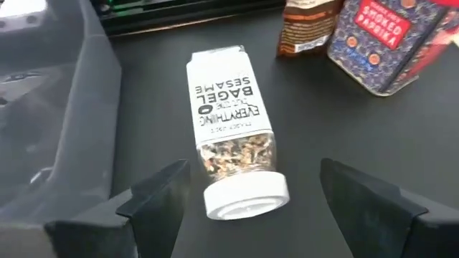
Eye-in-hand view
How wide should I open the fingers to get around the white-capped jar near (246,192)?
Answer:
My estimate is 40 mm.
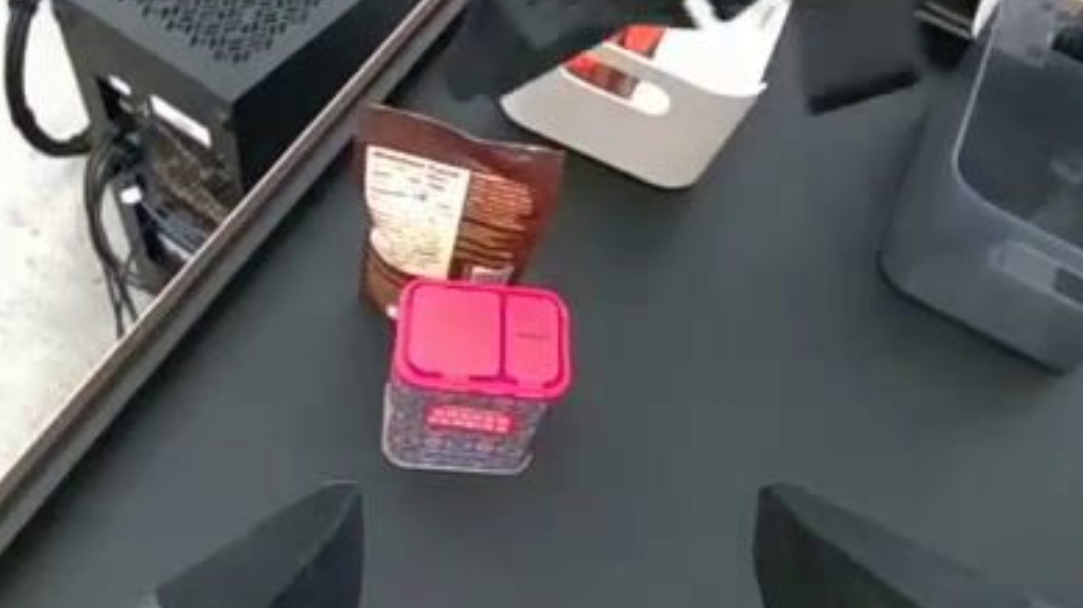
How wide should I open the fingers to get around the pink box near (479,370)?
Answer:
My estimate is 65 mm.
